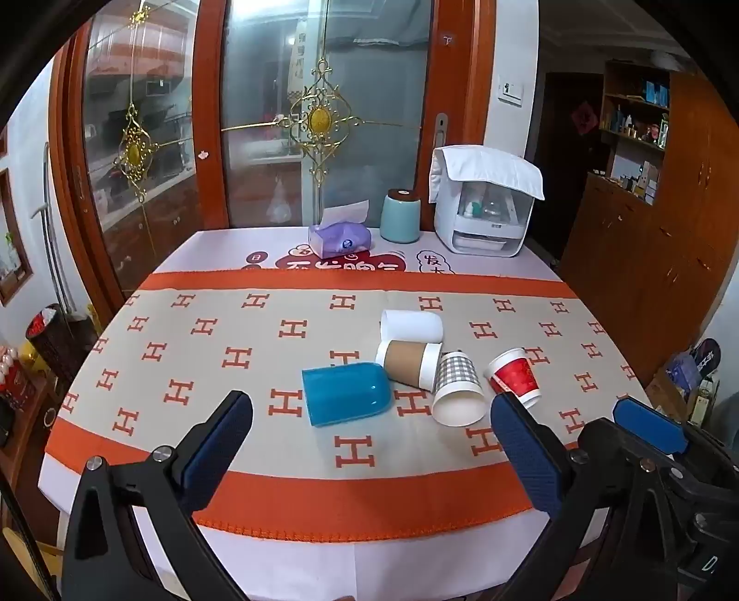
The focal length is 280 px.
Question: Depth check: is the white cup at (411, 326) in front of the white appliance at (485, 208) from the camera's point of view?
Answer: yep

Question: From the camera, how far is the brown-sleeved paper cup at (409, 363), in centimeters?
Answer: 35.9 cm or so.

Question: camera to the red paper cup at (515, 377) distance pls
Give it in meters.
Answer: The camera is 0.339 m from the red paper cup at (515, 377).

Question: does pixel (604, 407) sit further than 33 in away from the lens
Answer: nope

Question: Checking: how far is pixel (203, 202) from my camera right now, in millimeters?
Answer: Maybe 741 mm.

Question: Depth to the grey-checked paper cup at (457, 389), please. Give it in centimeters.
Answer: The camera is 31.5 cm from the grey-checked paper cup at (457, 389).

